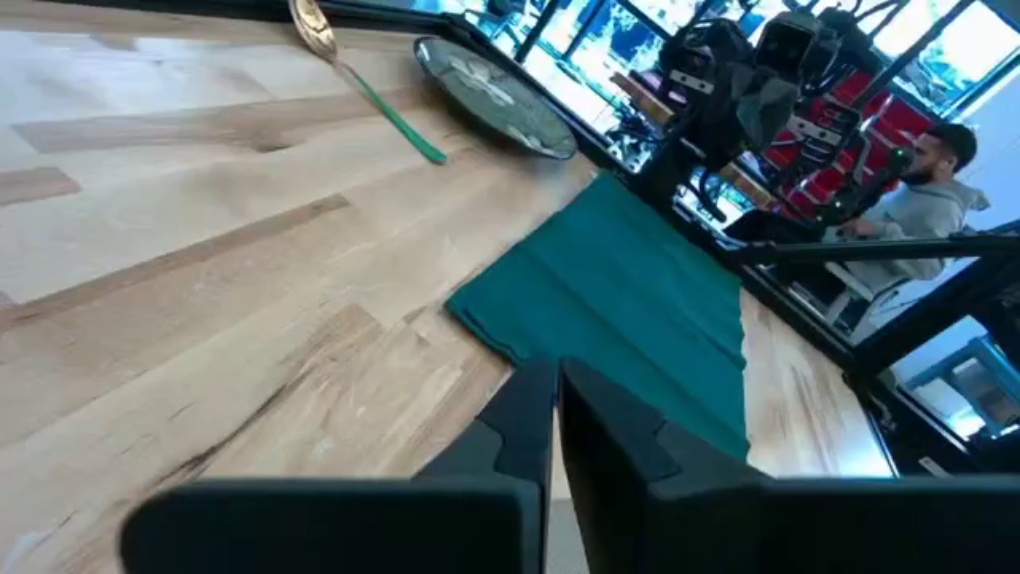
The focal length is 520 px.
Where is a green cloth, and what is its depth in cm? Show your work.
Location: (603, 294)
Edge pixels: (525, 240), (743, 420)
Size in the image = √((743 - 525)² + (420 - 240)²) = 283 px
Actual size ≈ 24.0 cm
Depth = focal length · actual size / size in the image = 520 · 24.0 / 283 = 44.1 cm
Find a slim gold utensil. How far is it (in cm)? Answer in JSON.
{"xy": [309, 29], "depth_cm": 45.0}
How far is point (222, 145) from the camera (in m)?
0.298
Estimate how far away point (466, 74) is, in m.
0.623
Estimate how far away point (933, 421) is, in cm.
71.1
